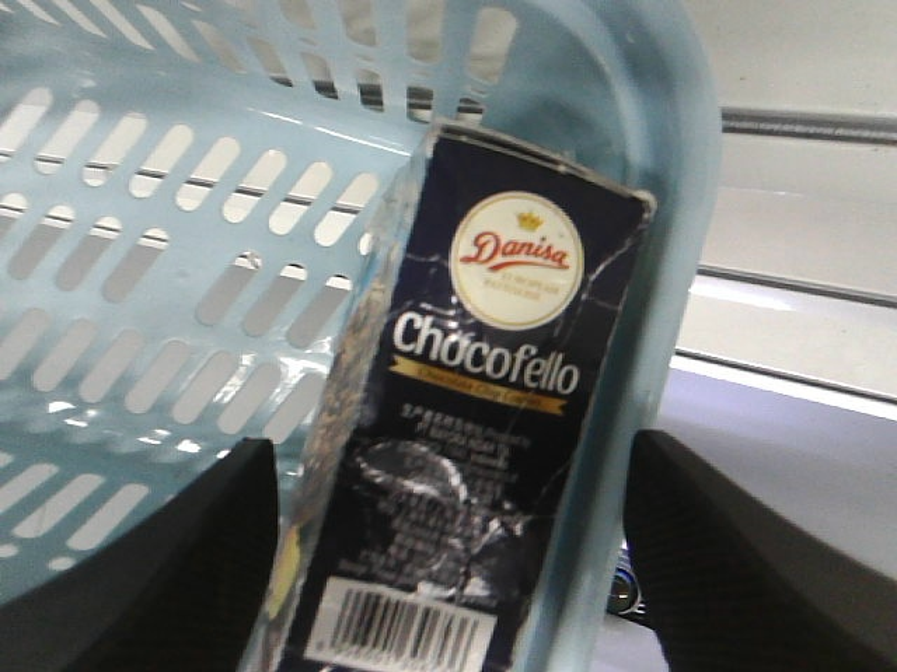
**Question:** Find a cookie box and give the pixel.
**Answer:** (477, 420)

